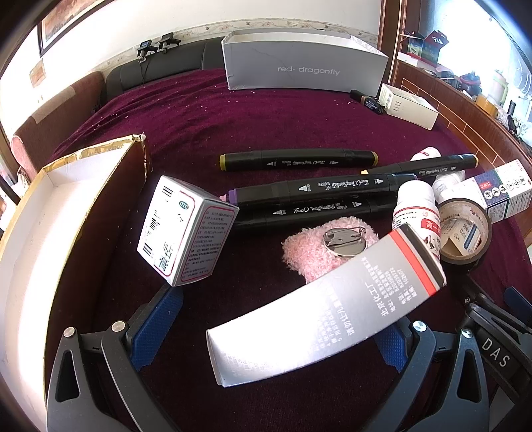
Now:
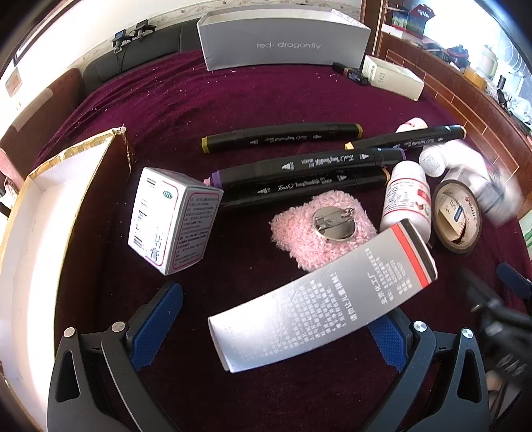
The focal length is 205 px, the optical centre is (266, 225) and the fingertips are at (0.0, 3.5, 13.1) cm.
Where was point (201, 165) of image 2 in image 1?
[217, 183]
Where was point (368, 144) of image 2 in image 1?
[384, 171]
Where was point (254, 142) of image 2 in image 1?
[271, 164]
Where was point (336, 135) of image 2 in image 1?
[352, 162]
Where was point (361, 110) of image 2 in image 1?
[377, 139]
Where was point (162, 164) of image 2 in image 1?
[178, 177]
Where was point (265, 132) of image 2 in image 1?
[283, 155]
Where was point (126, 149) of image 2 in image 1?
[144, 157]
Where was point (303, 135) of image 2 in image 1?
[320, 160]
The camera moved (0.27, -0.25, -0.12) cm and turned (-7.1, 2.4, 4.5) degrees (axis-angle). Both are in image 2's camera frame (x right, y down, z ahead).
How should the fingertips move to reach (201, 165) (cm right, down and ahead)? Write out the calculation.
Same point in image 1: (217, 183)
Lens distortion: small
With the camera's turn undone = (217, 183) rotated by (7.1, -2.4, -4.5) degrees = (202, 160)
Disparity in y = 160 - 165 = -5 px, too small to triangulate
Estimated depth ~ 15.8 cm
Right of the camera ~ -5.4 cm
Down from the camera ~ -4.9 cm
Offset = (right, down, depth) - fingertips = (-5.4, -4.9, 15.8) - (0.0, 3.5, 13.1) = (-5.4, -8.4, 2.7) cm
If I closed now, would that point be between the fingertips? no
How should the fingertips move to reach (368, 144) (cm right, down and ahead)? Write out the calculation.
Same point in image 1: (384, 171)
Lens distortion: too large to triangulate
Estimated depth ~ 14.4 cm
Right of the camera ~ 8.5 cm
Down from the camera ~ -6.7 cm
Offset = (right, down, depth) - fingertips = (8.5, -6.7, 14.4) - (0.0, 3.5, 13.1) = (8.5, -10.2, 1.3) cm
If I closed now, would that point be between the fingertips? no
